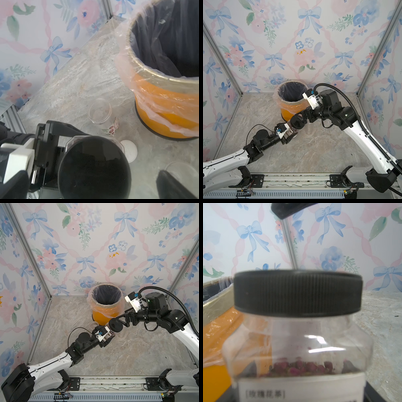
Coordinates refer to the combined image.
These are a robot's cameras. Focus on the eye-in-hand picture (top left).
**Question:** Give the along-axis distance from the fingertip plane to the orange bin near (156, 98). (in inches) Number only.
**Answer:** 6.1

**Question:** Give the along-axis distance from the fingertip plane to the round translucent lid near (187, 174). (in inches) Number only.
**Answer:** 7.0

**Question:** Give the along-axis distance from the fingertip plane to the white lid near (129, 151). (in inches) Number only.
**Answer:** 10.0

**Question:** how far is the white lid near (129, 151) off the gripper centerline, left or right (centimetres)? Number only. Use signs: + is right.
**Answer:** 10.7

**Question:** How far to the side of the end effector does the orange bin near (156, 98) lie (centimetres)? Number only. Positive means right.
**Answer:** 10.8

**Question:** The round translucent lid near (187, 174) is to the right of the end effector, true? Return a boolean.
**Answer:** true

